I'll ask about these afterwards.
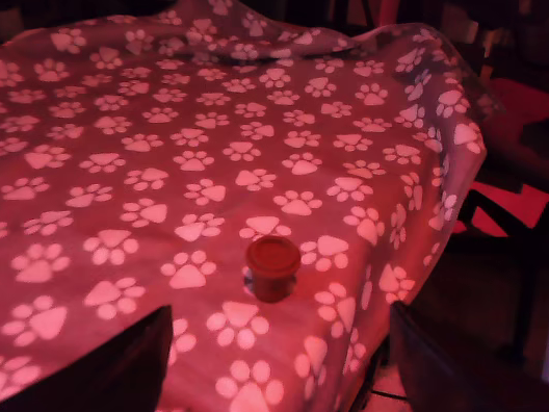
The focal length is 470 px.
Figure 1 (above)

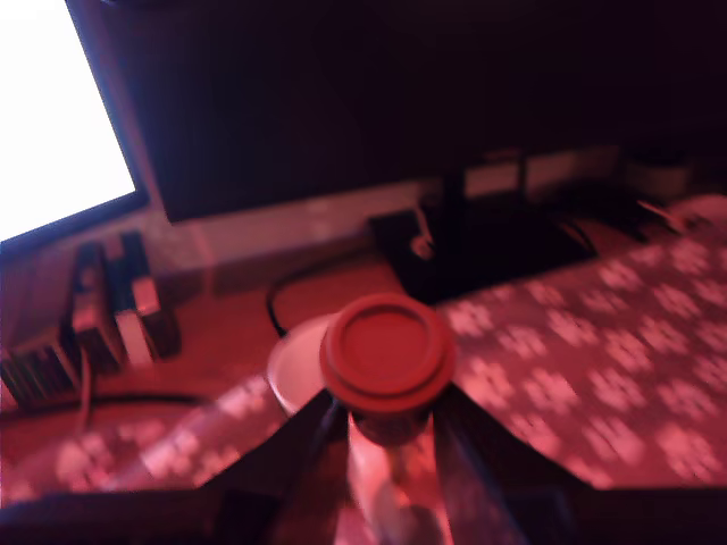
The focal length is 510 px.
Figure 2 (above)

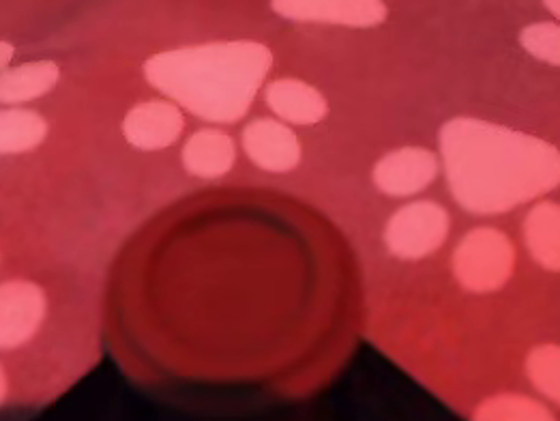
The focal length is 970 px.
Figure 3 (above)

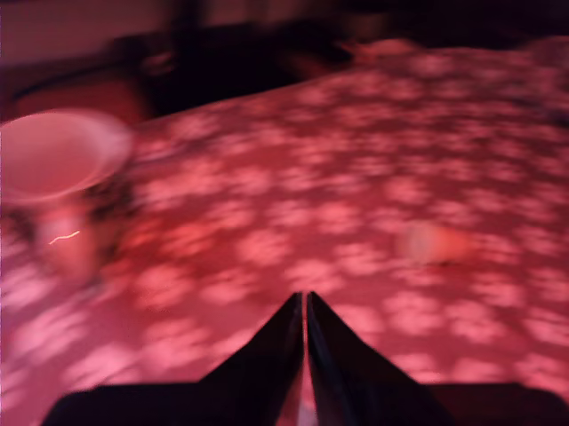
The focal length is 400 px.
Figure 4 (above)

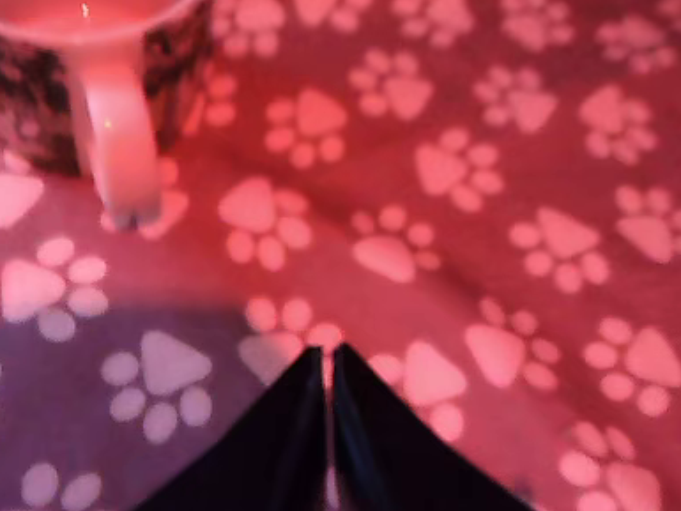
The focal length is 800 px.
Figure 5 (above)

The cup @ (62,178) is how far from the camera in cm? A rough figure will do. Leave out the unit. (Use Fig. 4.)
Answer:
29
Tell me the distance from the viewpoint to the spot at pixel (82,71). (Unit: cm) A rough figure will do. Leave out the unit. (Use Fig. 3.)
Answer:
16
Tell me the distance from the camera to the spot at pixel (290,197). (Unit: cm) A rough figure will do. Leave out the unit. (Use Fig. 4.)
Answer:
34
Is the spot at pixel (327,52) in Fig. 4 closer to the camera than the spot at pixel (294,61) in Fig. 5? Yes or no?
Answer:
no
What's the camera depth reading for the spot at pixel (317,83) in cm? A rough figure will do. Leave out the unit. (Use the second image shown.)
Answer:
35
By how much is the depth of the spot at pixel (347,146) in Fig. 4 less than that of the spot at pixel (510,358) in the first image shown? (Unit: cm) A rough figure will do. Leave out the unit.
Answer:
68
